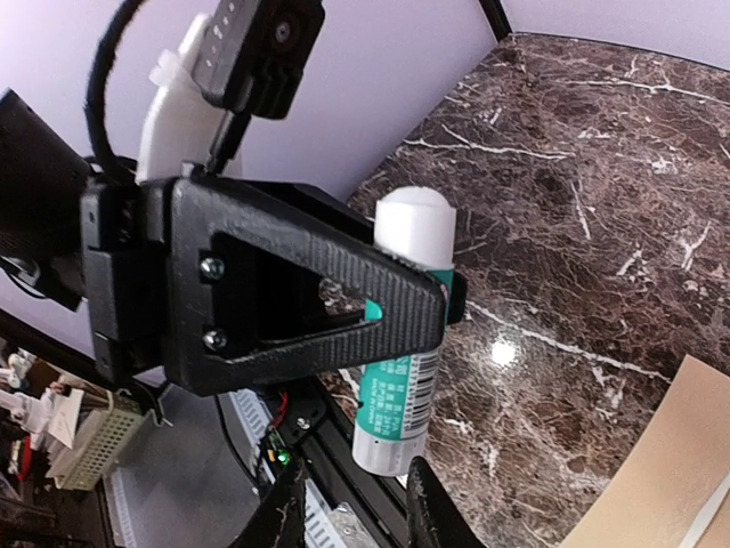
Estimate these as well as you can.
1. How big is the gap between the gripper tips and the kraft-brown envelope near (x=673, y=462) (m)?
0.302 m.
